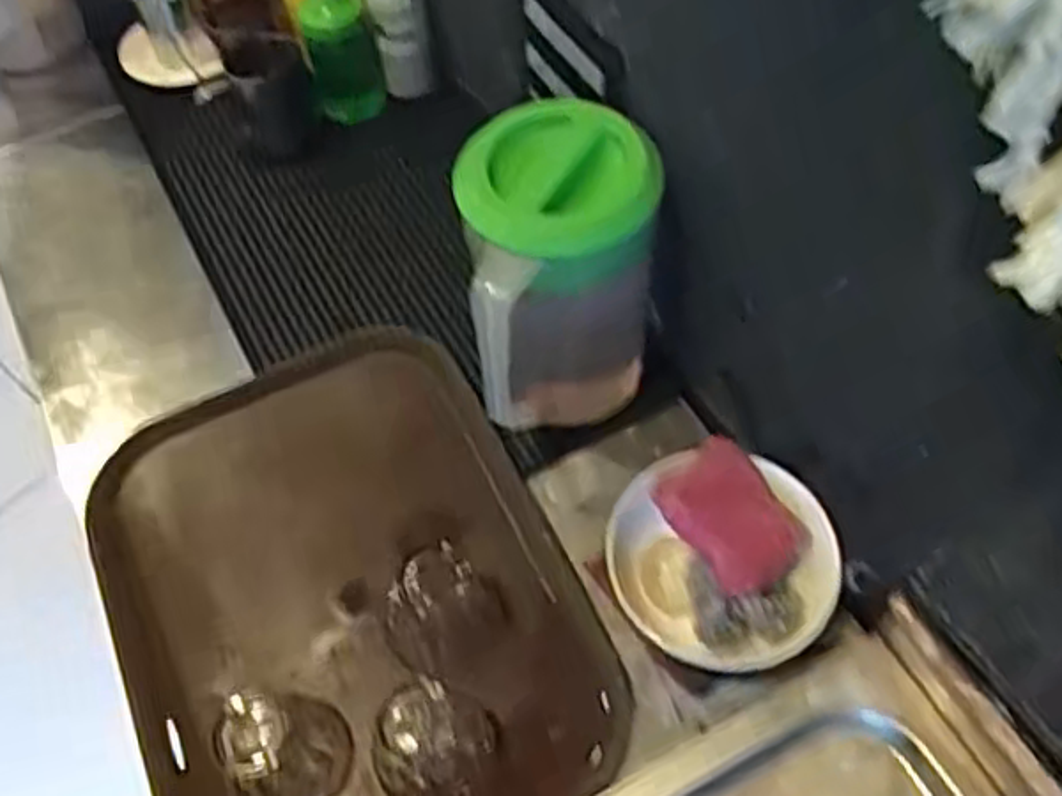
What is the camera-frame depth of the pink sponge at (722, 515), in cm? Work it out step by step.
Edge pixels: (685, 463), (779, 580)
True size parallel to the image plane ~ 10.3 cm
Size in pixels = sqrt((779 - 685)**2 + (580 - 463)**2) = 150 px
Focal length ~ 1000 px
Distance = focal length * true size / size in pixels = 1000 * 10.3 / 150 = 68.7 cm
